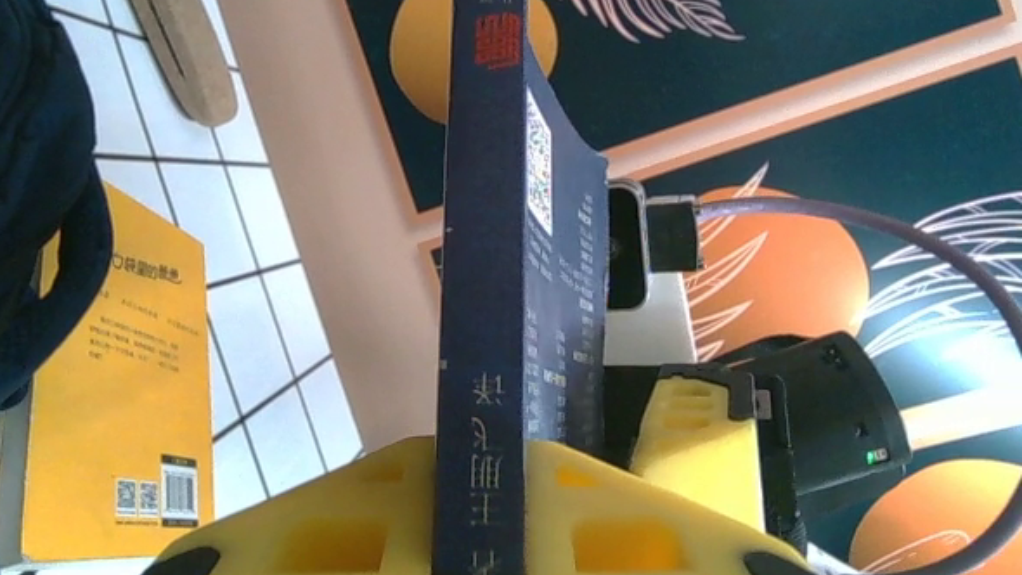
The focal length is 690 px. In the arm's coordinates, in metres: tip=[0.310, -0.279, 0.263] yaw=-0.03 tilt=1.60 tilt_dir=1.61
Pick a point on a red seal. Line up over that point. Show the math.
Red seal: at (501, 35)
Going straight down, the gripper lands: left of the picture
Error right in the picture ≈ -0.052 m (measured parallel to the ground, though from here the point appears right of the landing spot)
Error up in the picture ≈ 0.011 m
Picture right, in the arm's axes = (cos(yaw), sin(yaw)) = (cos(-0.03), sin(-0.03)) = (1.000, -0.030)
Picture up, in the arm's axes = (-sin(yaw), cos(yaw)) = (0.030, 1.000)
Move = error right × picture right + error up × picture up = -0.052 × (1.000, -0.030) + 0.011 × (0.030, 1.000) = (-0.052, 0.013) m
Target = tip + move = (0.310, -0.279) + (-0.052, 0.013) = (0.258, -0.266) m
Length of the move = √((-0.052)² + 0.013²) = 0.054 m
Lined up to begin with (within 0.02 m)? 0.054 ≥ 0.02, so no
